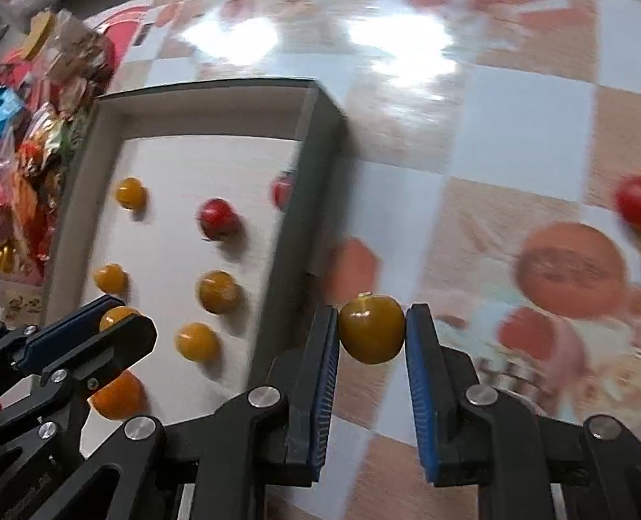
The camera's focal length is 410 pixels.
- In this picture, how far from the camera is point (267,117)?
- 23.4 centimeters.
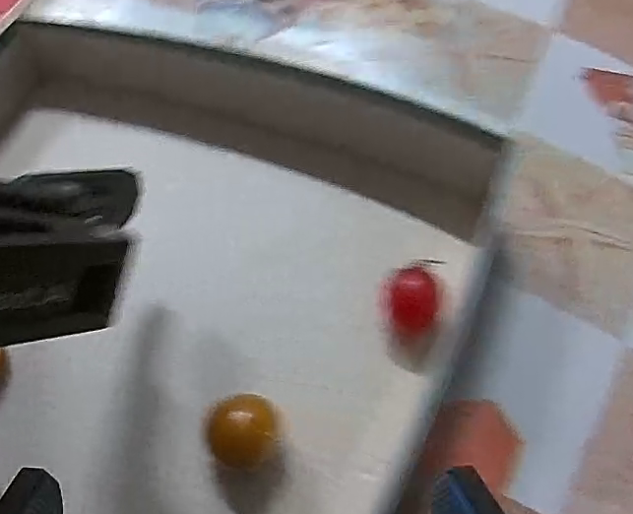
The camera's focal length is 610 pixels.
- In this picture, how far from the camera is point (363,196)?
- 21.3 centimeters.
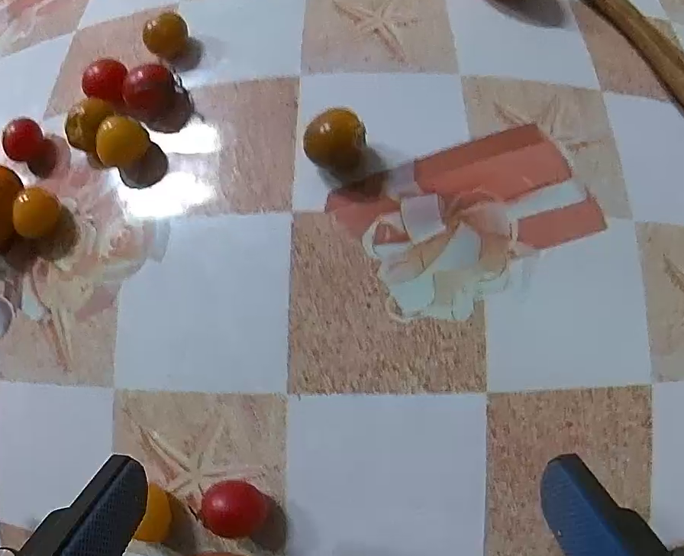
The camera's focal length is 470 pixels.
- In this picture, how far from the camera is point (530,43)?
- 18.5 centimeters.
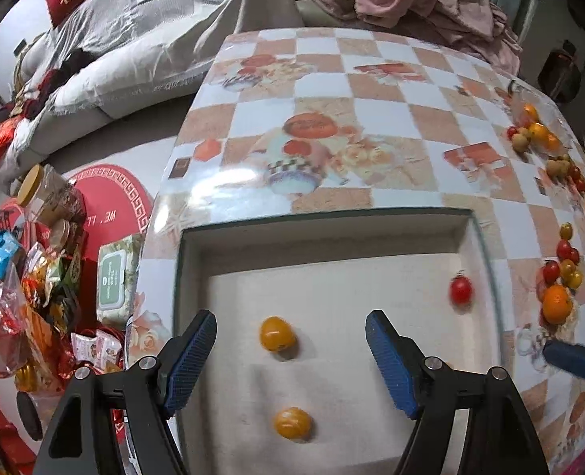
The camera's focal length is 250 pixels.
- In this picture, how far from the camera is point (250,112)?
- 24.3 centimeters.
